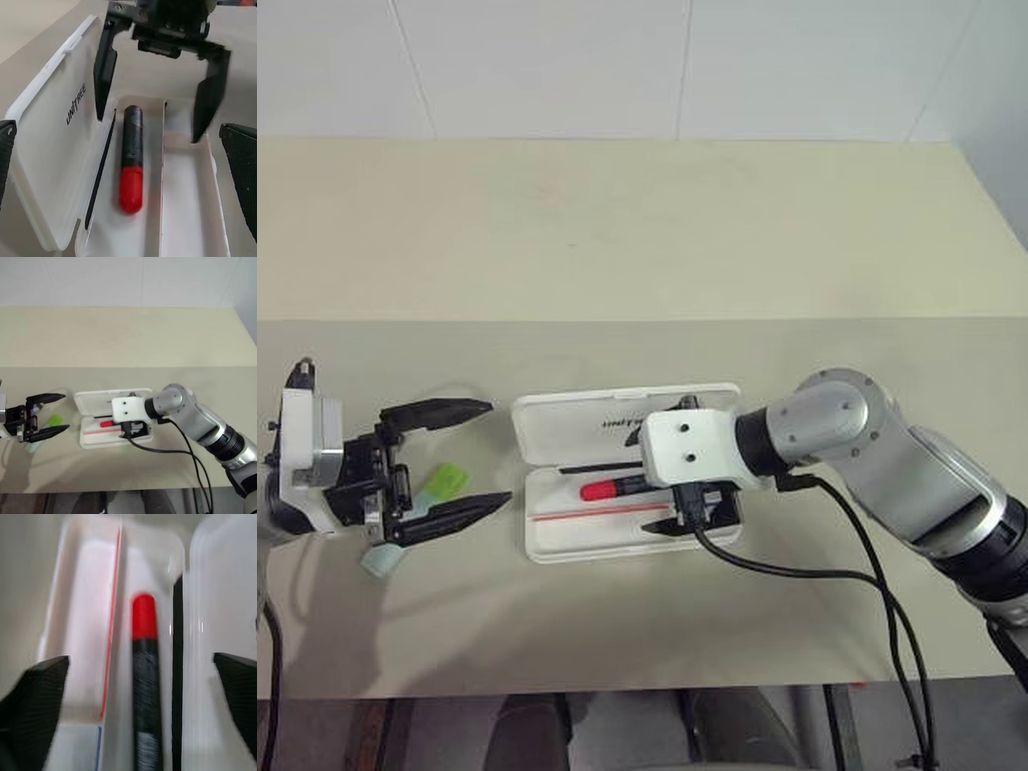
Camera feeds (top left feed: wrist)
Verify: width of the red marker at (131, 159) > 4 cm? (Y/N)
N
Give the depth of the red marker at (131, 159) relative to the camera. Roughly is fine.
24 cm
